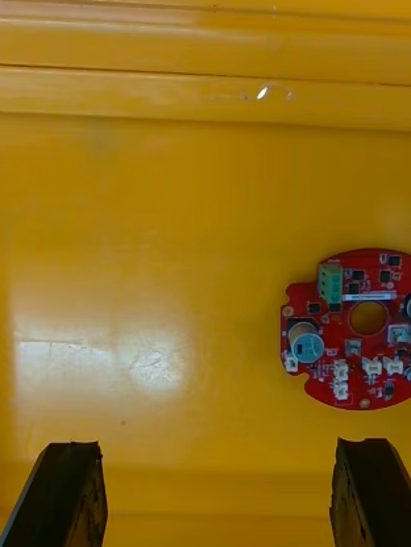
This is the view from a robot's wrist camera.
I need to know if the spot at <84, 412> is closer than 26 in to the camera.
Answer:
yes
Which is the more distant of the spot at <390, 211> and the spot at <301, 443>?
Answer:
the spot at <301, 443>
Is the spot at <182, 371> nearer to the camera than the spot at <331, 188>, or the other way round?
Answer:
the spot at <331, 188>
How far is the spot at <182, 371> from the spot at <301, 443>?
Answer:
3.5 in
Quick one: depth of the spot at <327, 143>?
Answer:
9.2 in
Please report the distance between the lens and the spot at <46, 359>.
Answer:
11.6 in
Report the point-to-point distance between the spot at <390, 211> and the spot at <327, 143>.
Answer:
1.9 in
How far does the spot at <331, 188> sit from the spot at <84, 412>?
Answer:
7.5 in
